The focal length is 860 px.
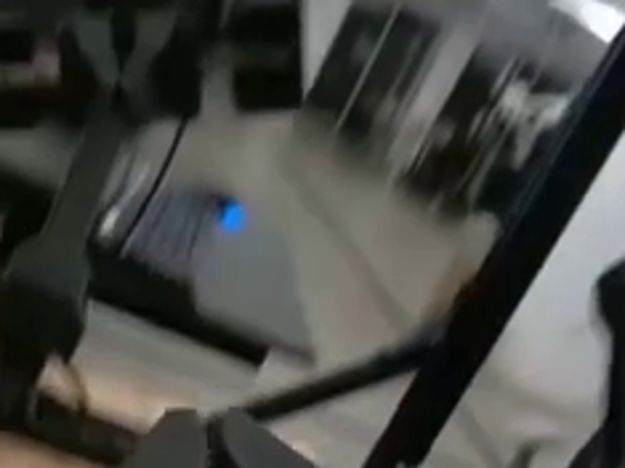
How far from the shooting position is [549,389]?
4.328 m

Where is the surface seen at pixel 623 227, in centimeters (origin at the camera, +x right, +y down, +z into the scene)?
(134.8, -1.8, 421.6)

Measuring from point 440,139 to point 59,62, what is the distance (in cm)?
414.7

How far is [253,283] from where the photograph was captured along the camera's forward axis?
1.234 m

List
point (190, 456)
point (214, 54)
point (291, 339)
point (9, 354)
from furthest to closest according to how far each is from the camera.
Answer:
1. point (291, 339)
2. point (9, 354)
3. point (214, 54)
4. point (190, 456)

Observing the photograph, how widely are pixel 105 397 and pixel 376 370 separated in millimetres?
270

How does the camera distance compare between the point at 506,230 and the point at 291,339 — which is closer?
the point at 506,230

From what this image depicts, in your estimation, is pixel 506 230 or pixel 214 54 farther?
pixel 506 230

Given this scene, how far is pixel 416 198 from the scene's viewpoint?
4.598m

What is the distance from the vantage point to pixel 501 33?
169.92 inches

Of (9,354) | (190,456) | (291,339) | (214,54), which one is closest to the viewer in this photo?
(190,456)

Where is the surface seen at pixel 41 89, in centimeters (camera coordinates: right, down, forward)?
(-14.8, -8.0, 46.1)

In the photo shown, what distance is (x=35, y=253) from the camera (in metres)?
0.709

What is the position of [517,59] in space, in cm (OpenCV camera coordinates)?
(91.7, -80.3, 436.8)

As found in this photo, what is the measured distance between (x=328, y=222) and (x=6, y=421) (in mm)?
3859

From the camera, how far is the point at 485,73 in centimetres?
439.6

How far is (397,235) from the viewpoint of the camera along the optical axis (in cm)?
461.0

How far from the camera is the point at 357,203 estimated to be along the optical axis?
180.48 inches

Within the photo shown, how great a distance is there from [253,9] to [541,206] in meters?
0.358

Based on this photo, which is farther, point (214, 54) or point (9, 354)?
point (9, 354)

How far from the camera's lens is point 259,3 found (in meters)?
0.468

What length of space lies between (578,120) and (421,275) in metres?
3.905

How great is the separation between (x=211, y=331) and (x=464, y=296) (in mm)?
390
